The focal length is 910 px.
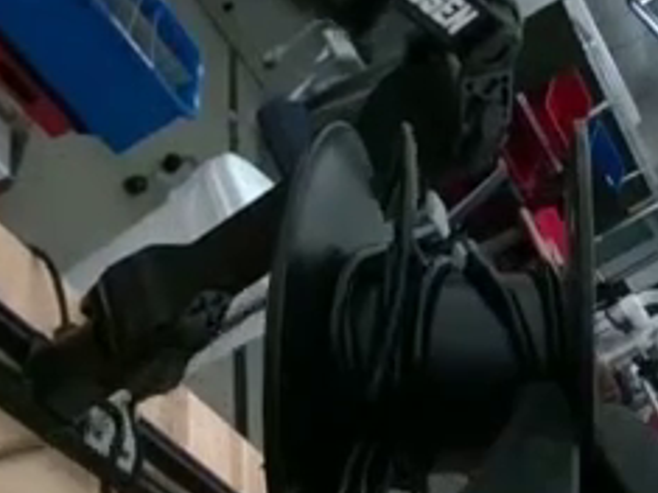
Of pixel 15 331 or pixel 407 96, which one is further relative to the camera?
pixel 15 331

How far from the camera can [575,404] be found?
0.097 meters

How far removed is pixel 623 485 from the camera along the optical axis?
77 millimetres

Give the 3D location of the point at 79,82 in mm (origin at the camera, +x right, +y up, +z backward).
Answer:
(-506, 341, -2032)

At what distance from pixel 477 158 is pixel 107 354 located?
31.2cm

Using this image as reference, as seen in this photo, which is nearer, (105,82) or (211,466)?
(211,466)

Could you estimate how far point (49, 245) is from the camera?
2315 mm

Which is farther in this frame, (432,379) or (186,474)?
(186,474)

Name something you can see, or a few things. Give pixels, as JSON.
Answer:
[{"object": "reel", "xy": [410, 379]}]

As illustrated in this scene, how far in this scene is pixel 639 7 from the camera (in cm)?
510.5

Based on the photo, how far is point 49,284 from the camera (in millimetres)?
842

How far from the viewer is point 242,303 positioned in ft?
2.343

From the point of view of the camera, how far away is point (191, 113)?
2.103 m

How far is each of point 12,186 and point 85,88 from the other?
15.83 inches

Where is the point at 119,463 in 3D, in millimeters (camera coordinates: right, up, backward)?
(-159, -170, -740)

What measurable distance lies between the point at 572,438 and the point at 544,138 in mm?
4822

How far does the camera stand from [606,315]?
3545mm

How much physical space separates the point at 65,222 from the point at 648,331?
7.310 feet
